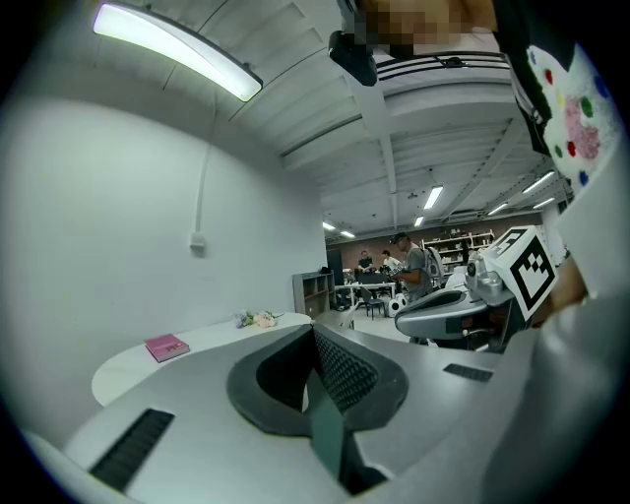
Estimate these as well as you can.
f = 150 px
Operator: depth of pixel [387, 180]
[metres] Leave out the unit.
Robot: 2.32
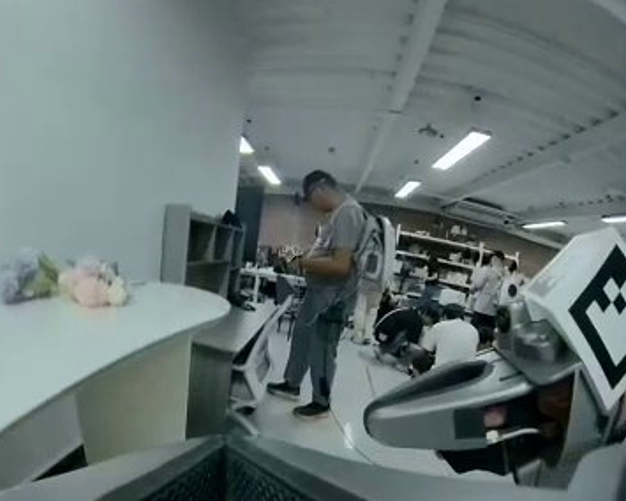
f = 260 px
Operator: depth of pixel [268, 408]
[metres] Leave out the unit.
Robot: 1.68
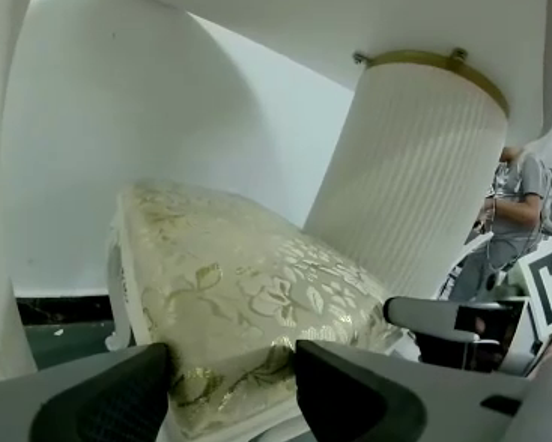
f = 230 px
Operator: depth of pixel [78, 323]
[metres] Leave out the unit.
Robot: 0.40
